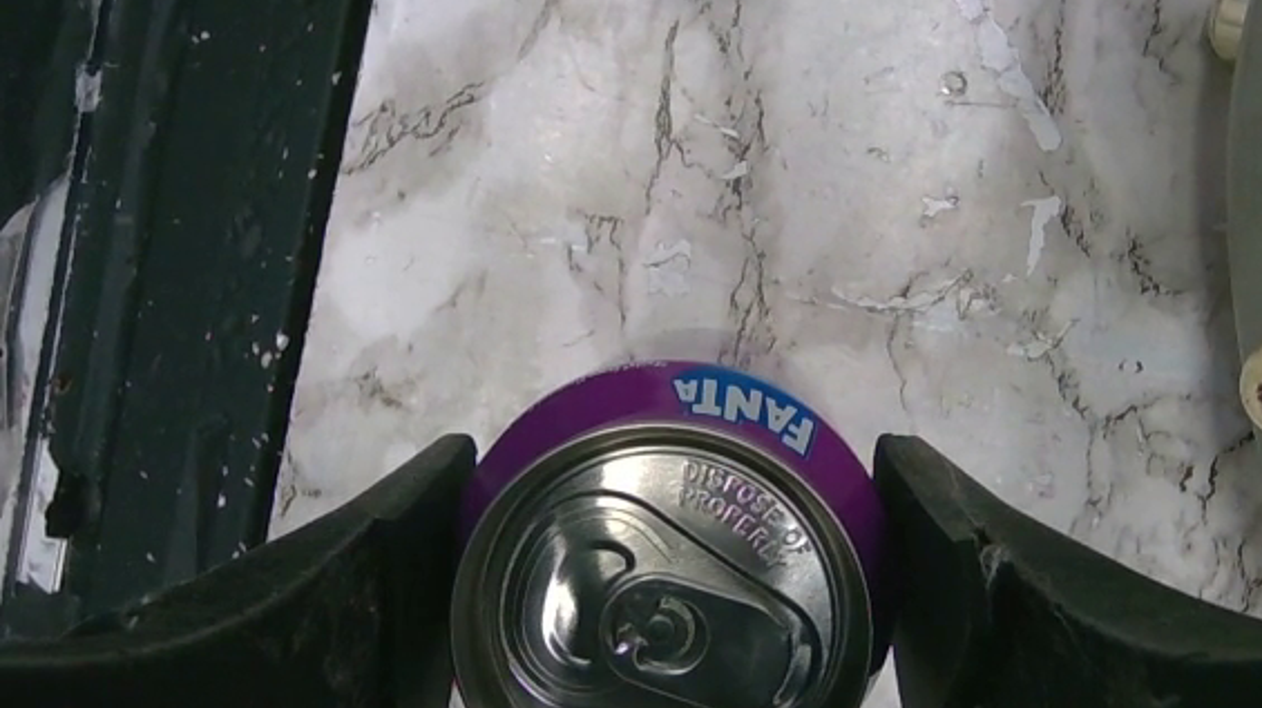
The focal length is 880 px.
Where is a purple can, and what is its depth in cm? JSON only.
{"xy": [666, 630], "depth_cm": 11.1}
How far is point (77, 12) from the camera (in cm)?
21.9
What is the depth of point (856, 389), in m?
0.222
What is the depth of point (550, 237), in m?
0.222
